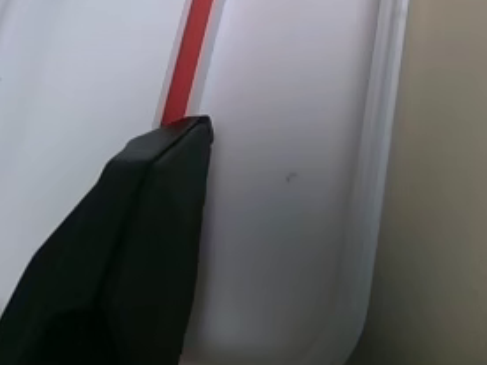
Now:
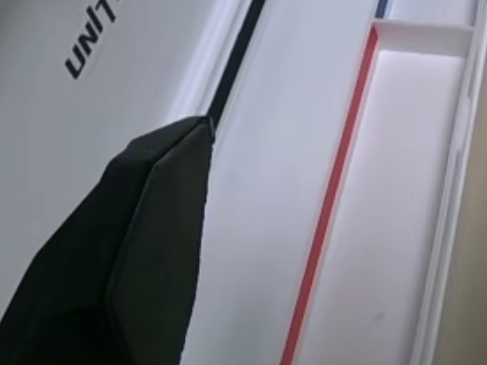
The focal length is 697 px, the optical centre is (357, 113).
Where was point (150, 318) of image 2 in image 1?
on the gripper
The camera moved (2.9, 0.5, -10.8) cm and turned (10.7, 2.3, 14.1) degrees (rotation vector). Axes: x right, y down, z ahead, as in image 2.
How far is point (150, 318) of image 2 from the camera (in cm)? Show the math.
Same point in image 1: it moves with the camera, so can't triangulate
Estimated depth ≈ 9.0 cm
